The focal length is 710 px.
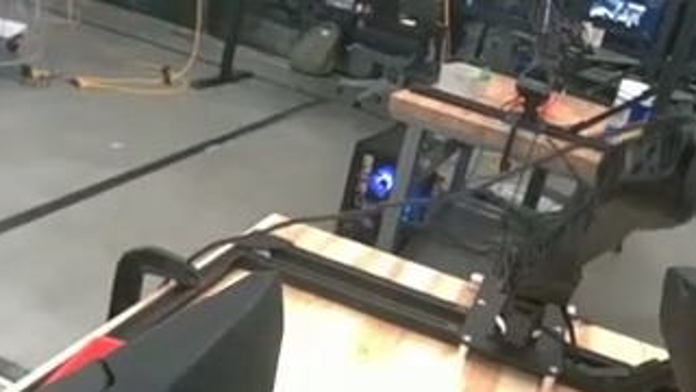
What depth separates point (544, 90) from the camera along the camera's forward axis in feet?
7.345

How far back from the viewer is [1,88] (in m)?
4.181

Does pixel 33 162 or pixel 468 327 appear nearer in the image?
pixel 468 327

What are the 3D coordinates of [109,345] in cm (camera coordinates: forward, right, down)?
(65.0, -20.9, 13.2)

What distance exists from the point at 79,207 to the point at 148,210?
274 millimetres

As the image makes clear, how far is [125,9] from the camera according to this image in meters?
5.529

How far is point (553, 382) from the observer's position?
828 mm

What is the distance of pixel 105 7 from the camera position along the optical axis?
5541mm

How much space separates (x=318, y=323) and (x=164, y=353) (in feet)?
2.613

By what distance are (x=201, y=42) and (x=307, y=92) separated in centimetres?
87.5

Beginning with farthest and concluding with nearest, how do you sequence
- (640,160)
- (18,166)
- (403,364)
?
(18,166) > (403,364) > (640,160)

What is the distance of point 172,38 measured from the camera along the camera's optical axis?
18.321 ft

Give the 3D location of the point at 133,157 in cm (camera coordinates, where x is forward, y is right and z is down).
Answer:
(365.6, -106.4, -19.3)

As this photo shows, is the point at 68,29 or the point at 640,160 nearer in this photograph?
the point at 640,160

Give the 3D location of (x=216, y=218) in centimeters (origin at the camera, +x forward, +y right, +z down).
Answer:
(319.6, -57.2, 10.0)

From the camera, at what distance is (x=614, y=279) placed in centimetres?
309.6

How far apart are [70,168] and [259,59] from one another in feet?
8.048

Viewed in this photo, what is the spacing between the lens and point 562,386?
0.838m

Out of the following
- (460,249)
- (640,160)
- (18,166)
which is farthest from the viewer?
(18,166)

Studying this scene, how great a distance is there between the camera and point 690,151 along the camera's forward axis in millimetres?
483

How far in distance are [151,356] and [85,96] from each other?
4.622m

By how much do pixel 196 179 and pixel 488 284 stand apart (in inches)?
109.94

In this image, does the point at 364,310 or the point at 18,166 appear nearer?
the point at 364,310
